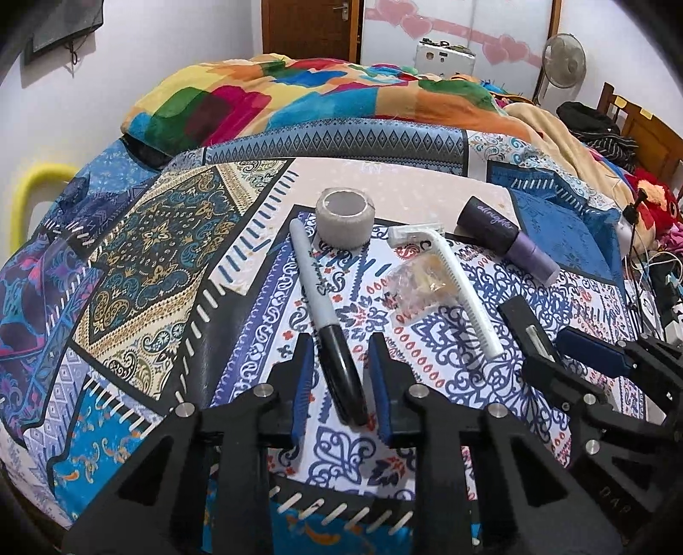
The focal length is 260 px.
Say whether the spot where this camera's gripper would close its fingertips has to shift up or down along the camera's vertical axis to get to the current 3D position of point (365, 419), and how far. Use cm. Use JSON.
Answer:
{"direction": "down", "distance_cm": 2.6}

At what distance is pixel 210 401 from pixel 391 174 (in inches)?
8.37

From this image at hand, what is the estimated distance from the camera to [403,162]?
0.969 ft

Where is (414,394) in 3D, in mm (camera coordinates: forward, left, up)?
(75, -23, -38)

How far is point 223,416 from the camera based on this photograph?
0.066 meters

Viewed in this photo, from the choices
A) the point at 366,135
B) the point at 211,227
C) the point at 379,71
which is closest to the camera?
the point at 211,227

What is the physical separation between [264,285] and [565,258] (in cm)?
23.9

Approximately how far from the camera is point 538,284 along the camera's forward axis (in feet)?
0.484

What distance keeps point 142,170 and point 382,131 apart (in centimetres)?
47.0

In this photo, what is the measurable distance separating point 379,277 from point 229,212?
122 millimetres

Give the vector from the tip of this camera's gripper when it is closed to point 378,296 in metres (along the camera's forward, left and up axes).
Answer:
(0.009, -0.020, 0.023)

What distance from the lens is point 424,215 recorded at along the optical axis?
0.600ft

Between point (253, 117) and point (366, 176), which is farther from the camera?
point (253, 117)

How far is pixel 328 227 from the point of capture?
15.0 centimetres

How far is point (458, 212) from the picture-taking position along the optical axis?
18.8 centimetres

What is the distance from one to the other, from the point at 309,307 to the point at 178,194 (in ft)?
0.610

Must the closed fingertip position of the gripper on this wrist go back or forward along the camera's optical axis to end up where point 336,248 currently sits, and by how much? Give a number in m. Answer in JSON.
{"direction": "forward", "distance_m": 0.029}

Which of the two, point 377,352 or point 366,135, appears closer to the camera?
point 377,352

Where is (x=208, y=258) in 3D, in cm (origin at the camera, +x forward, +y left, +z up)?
(15.4, 8.7, 1.1)

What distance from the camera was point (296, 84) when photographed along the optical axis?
1.353 ft

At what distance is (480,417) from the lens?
0.065 metres

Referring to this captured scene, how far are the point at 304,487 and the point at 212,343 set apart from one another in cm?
8.2

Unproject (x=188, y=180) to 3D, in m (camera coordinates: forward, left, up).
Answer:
(0.222, 0.158, 0.097)

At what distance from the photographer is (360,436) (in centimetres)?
9.7

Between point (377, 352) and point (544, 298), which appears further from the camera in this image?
point (544, 298)

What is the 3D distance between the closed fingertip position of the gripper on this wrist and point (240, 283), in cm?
6.6

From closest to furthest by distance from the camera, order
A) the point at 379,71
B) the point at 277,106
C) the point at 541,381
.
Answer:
1. the point at 541,381
2. the point at 277,106
3. the point at 379,71
